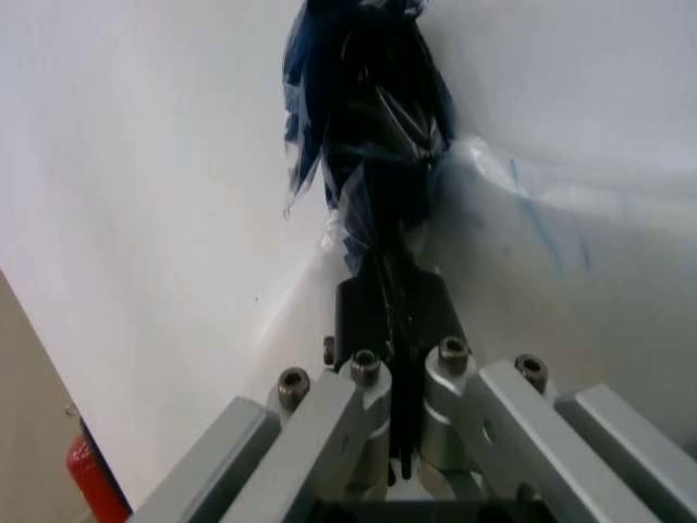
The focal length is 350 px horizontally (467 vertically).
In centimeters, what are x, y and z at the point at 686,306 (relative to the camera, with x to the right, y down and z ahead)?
(9.4, 0.9, 9.6)

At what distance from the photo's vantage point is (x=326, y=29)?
0.362 feet

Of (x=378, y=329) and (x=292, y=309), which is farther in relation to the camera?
(x=292, y=309)

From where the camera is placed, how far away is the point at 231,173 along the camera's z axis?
0.669 ft

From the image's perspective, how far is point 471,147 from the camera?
120 mm

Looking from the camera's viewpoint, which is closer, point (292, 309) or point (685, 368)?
point (685, 368)

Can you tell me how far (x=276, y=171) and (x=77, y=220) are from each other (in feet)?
0.953

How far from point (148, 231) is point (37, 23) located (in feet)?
0.469

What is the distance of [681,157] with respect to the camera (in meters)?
0.096

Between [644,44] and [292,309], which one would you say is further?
[292,309]

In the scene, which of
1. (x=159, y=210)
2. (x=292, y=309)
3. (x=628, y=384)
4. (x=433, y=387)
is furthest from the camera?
(x=159, y=210)

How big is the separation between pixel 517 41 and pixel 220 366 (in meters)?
0.260

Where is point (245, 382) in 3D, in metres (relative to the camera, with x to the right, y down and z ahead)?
(-0.075, 0.069, 0.270)

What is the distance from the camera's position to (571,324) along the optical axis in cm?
11.5

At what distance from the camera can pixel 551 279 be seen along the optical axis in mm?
116

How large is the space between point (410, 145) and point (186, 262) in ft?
0.670

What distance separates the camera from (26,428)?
1.493 m

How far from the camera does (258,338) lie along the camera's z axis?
0.241 metres

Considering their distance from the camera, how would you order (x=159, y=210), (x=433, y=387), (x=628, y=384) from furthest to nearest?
1. (x=159, y=210)
2. (x=628, y=384)
3. (x=433, y=387)

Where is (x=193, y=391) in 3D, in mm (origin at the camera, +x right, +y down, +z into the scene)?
(-141, 91, 331)

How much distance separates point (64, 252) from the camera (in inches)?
16.13
